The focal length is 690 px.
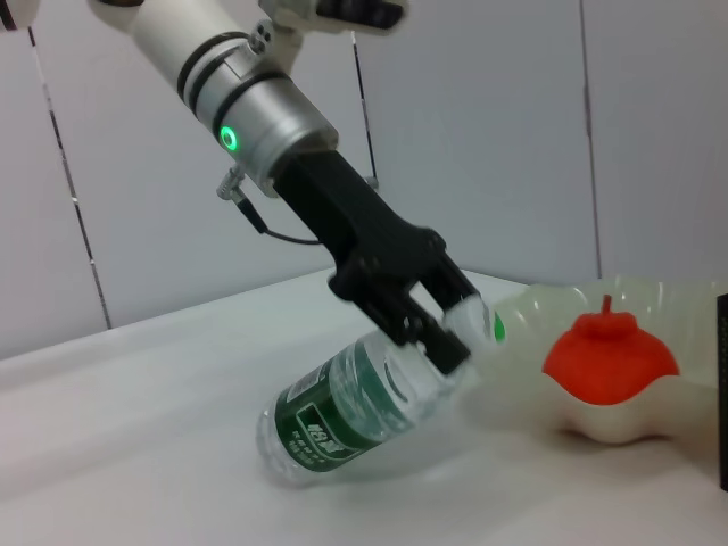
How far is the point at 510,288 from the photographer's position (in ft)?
2.61

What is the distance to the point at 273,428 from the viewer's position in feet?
1.46

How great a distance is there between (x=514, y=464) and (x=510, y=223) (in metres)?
0.42

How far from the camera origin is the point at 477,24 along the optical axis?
0.77 metres

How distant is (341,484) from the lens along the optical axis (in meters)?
0.44

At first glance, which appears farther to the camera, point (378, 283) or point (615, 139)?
point (615, 139)

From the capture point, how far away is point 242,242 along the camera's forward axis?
3.209ft

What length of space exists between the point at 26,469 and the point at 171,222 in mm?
449

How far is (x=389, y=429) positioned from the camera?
0.39 meters

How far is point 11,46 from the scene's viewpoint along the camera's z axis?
31.82 inches

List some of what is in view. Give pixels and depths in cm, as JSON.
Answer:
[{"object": "grip", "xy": [445, 339], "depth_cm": 35.2}, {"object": "bottle", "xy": [340, 412], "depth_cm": 39.6}]

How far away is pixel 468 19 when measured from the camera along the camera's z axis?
782 mm

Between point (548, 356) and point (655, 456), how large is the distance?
0.09 meters

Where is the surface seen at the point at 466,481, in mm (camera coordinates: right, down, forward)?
(58, 127, 423)

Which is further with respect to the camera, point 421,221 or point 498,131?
point 421,221

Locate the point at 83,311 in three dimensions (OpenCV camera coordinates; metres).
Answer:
(-0.372, 0.047, 0.897)

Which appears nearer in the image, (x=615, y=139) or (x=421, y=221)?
(x=615, y=139)

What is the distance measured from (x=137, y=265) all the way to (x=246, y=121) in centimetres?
58.5
